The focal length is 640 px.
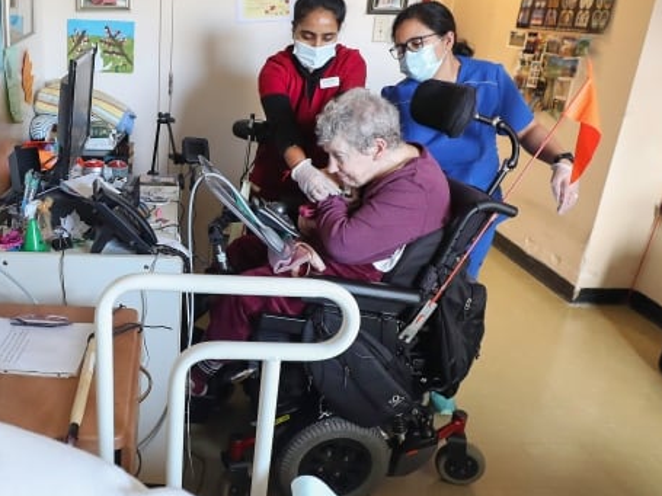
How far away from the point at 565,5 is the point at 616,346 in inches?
76.8

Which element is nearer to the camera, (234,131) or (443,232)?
(443,232)

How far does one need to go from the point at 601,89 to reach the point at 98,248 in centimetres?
284

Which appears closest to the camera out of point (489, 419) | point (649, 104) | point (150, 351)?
point (150, 351)

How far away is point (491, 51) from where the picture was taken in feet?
15.2

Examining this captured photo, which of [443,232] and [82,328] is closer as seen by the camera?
[82,328]

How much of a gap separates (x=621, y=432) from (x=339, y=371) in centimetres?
140

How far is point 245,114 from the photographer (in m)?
3.09

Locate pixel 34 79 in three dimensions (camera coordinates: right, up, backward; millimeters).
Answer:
(-1230, 698, -2578)

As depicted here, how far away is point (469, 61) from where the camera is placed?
2.17m

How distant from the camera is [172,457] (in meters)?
0.92

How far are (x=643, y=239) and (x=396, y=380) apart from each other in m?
2.37

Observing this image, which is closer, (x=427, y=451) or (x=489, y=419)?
(x=427, y=451)

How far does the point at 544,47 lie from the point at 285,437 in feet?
10.1

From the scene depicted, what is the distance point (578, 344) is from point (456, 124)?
1832 mm

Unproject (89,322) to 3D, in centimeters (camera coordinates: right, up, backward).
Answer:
(-55, -17, -141)

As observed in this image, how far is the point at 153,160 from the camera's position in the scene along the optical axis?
2899mm

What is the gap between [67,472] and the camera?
633 millimetres

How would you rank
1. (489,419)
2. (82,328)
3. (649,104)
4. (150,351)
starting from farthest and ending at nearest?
(649,104)
(489,419)
(150,351)
(82,328)

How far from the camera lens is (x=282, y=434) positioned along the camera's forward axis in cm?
177

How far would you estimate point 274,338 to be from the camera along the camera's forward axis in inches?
63.8

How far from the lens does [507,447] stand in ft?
7.41

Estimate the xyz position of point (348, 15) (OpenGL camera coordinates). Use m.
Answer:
(0.07, 1.04, -2.90)
